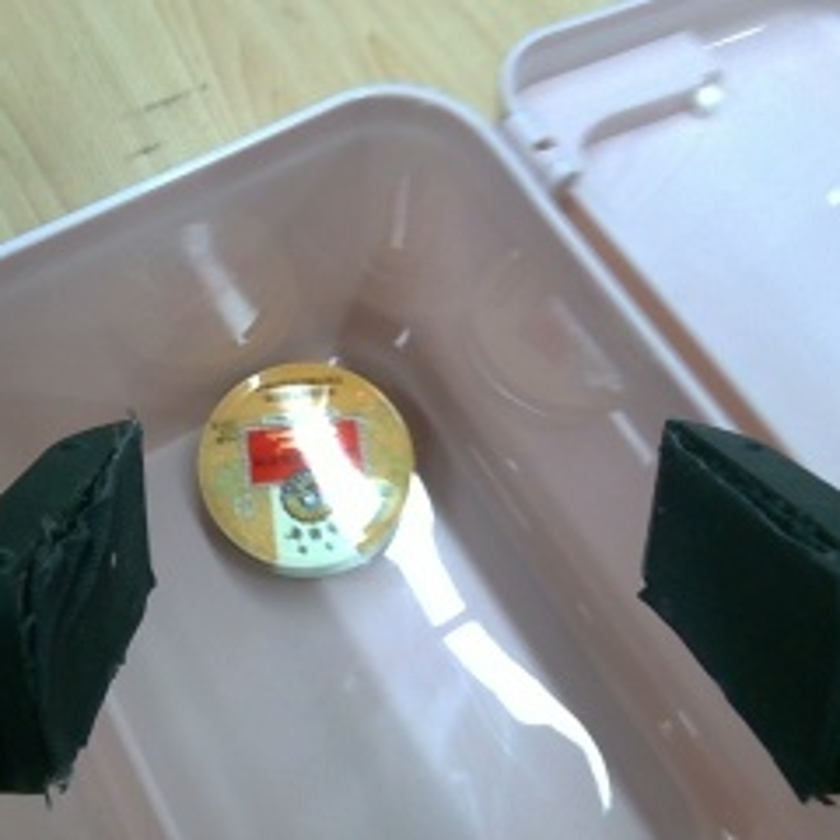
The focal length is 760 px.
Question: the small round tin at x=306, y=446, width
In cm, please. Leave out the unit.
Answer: 6.7

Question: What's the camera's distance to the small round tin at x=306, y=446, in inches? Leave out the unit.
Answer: 9.6

